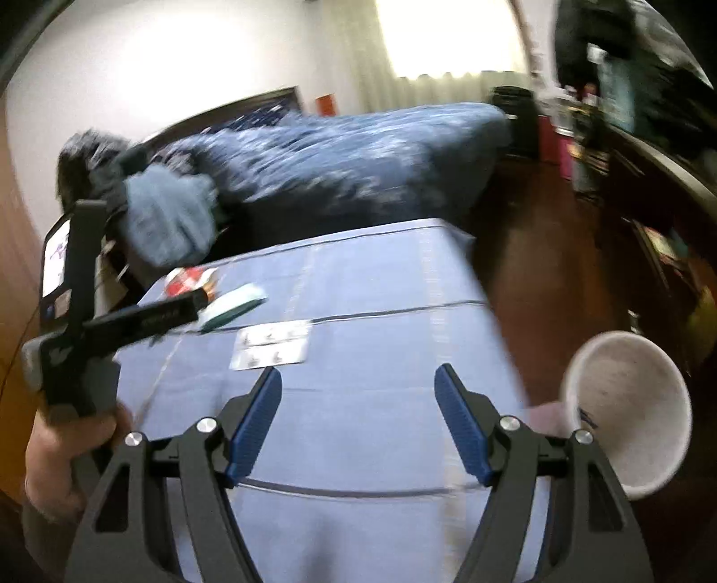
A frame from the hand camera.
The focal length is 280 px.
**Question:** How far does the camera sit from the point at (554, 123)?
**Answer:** 151 centimetres

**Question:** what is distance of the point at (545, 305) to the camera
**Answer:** 84 centimetres

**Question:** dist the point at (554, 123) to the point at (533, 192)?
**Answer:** 80 centimetres

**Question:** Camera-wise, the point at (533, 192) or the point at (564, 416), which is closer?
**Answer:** the point at (564, 416)

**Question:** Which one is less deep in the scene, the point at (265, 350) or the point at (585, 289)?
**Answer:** the point at (265, 350)

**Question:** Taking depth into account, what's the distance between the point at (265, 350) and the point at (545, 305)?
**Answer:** 96 centimetres

